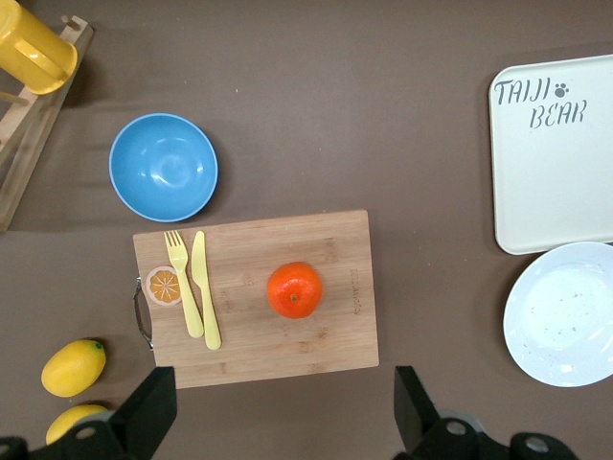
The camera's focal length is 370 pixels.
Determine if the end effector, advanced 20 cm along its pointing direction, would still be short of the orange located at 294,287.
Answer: yes
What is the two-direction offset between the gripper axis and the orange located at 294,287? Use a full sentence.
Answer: The alignment correction needed for the orange located at 294,287 in the gripper's own frame is 0.9 cm left and 3.3 cm down.
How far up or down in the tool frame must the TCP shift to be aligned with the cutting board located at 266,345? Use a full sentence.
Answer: The up/down offset of the cutting board located at 266,345 from the tool axis, in gripper coordinates, is 13.4 cm down.
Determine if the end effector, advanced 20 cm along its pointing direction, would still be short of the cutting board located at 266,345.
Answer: yes
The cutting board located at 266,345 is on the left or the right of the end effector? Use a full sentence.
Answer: The cutting board located at 266,345 is positioned to the gripper's left.
